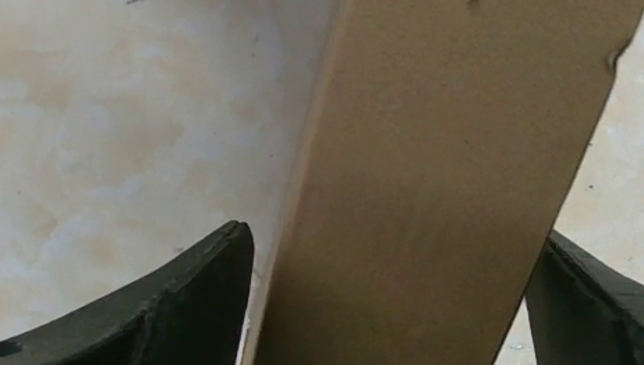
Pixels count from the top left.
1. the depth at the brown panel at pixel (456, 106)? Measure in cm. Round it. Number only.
10
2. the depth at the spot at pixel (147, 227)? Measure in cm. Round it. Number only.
23
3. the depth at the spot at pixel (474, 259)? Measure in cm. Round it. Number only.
11
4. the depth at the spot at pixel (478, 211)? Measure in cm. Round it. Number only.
11
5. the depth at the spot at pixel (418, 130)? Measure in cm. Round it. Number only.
10
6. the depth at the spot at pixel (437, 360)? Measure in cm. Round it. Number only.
11
